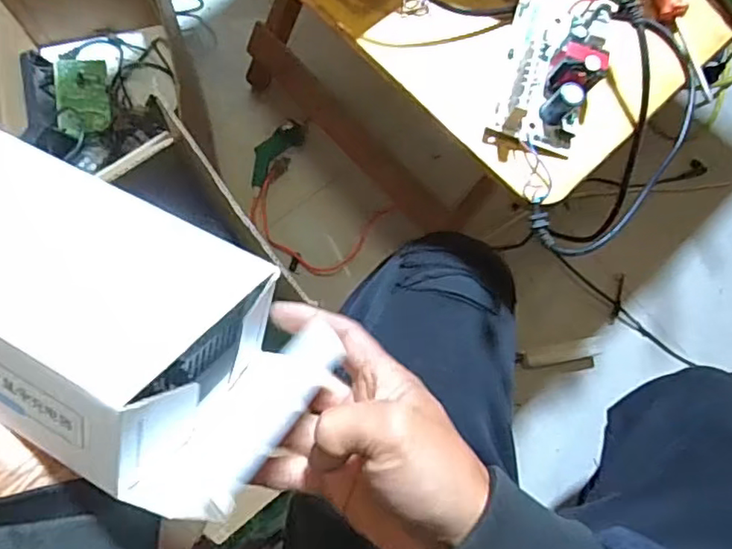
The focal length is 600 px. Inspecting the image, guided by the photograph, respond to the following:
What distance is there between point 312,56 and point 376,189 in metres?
0.239

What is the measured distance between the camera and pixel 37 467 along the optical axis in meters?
0.292

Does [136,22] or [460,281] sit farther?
[136,22]

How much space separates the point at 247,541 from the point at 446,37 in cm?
74.1

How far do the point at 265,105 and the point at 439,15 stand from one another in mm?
656

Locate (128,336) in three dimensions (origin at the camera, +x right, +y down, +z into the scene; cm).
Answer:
(-10.9, 2.8, 27.6)

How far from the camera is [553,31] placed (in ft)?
1.470

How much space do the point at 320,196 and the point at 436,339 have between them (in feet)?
1.901

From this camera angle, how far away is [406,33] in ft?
1.500

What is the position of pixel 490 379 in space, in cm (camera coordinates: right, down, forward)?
(10.4, 8.7, 49.3)

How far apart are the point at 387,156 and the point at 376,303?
0.471m

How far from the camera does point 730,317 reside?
961mm

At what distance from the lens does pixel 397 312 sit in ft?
1.639

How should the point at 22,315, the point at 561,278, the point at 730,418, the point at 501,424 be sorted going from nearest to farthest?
the point at 22,315
the point at 501,424
the point at 730,418
the point at 561,278

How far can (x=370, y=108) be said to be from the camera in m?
0.937

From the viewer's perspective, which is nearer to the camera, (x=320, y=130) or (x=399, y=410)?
(x=399, y=410)

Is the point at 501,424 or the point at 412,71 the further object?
the point at 501,424

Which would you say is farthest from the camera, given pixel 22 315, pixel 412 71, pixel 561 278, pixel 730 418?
pixel 561 278

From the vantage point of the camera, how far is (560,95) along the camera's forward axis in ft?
1.340

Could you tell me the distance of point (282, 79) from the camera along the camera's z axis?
3.310 feet

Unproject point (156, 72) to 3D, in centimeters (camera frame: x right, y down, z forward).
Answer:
(-35.9, -34.7, 101.8)

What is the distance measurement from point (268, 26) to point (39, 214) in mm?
728

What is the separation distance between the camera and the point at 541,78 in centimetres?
44.3
